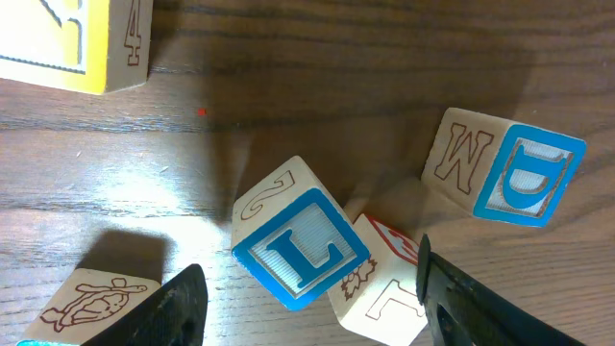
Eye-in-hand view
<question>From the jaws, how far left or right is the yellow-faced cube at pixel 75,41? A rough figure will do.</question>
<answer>left by 0.05m</answer>
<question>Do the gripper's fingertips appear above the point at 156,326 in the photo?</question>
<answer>yes</answer>
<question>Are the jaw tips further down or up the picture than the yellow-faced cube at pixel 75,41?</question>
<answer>down</answer>
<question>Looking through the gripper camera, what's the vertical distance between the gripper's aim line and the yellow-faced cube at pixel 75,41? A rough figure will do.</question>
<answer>up by 0.07m</answer>
